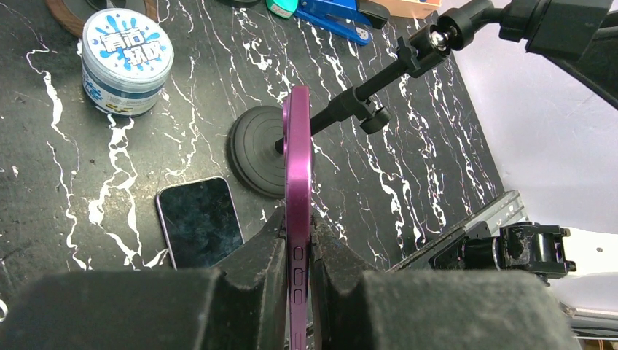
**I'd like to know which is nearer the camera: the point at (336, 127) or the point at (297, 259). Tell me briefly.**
The point at (297, 259) sits closer.

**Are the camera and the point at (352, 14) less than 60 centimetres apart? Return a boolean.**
true

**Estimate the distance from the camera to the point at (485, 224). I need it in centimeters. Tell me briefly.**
It's 60.5 centimetres away.

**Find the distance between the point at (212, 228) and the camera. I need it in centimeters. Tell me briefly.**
Around 31.1 centimetres.

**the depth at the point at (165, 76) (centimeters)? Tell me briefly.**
It's about 26.3 centimetres away.

